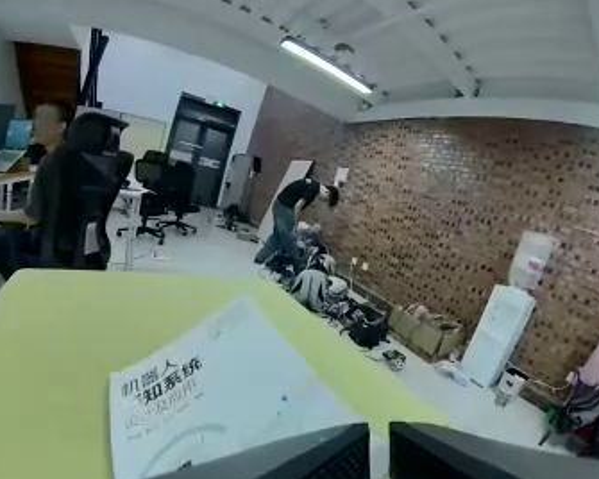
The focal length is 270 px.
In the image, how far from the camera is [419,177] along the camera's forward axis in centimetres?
305.3

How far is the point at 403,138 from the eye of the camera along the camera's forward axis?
11.160 ft

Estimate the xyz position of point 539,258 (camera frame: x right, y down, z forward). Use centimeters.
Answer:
(181.2, 6.8, 156.8)

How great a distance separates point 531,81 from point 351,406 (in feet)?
11.077

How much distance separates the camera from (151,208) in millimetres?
3558

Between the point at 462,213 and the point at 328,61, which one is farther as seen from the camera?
the point at 328,61

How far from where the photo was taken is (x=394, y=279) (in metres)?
3.103

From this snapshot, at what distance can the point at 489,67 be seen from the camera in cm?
222.1

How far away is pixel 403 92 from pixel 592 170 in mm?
2767

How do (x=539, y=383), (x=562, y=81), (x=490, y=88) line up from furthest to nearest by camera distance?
(x=490, y=88) → (x=562, y=81) → (x=539, y=383)

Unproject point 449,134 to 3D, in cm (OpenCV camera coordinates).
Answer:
(164.2, -127.9, 278.0)

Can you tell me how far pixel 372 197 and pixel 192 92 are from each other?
19.379 ft

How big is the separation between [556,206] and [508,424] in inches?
72.74

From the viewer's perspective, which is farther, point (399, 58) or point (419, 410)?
point (399, 58)

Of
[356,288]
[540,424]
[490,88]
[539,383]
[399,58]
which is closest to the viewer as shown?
[540,424]

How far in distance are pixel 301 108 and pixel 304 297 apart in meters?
5.210

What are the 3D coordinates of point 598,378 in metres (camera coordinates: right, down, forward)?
(1.764, 0.771, 0.848)

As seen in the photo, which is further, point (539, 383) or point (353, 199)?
point (353, 199)

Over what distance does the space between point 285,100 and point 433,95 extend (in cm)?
495.7

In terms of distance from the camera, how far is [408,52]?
2712 millimetres

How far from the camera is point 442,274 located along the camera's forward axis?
2549mm

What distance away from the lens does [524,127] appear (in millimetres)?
2015

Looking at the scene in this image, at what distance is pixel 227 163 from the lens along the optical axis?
786.2cm
